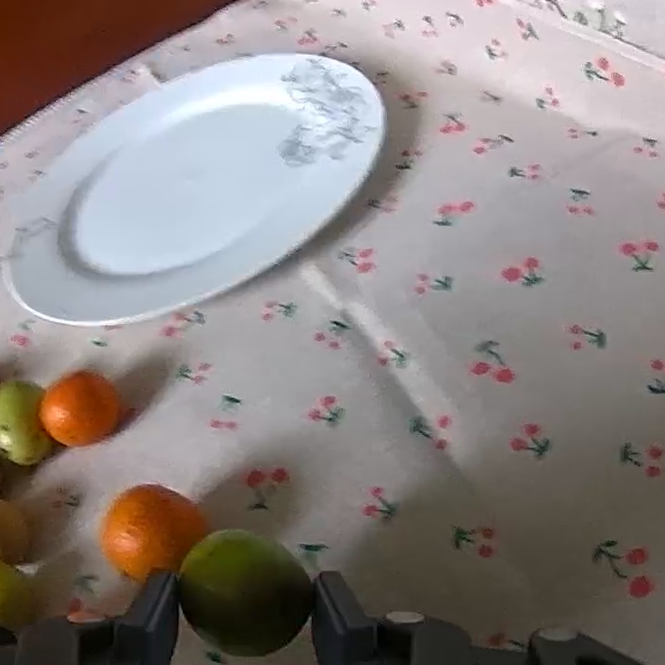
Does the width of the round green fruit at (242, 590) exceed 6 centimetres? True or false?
false
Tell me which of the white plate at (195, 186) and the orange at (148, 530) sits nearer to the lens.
the orange
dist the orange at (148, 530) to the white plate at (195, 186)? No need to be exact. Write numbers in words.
twenty centimetres
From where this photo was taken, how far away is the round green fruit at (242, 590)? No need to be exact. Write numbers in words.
thirteen centimetres
